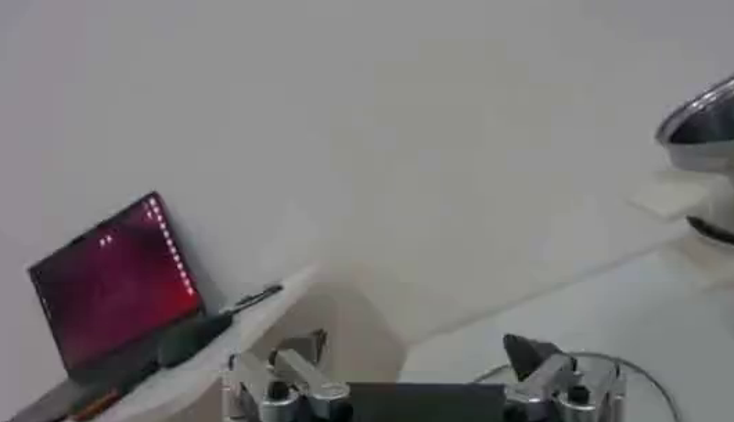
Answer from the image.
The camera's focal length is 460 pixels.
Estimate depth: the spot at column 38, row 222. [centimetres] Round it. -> Roughly 98 centimetres from the viewpoint.
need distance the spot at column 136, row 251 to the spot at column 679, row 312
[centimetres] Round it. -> 88 centimetres
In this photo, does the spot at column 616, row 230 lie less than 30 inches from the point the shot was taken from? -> yep
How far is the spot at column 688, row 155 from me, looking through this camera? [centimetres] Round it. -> 29 centimetres or so.
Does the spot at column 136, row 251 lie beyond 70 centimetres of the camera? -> yep
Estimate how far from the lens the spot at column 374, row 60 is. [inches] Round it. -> Somewhere near 27 inches.
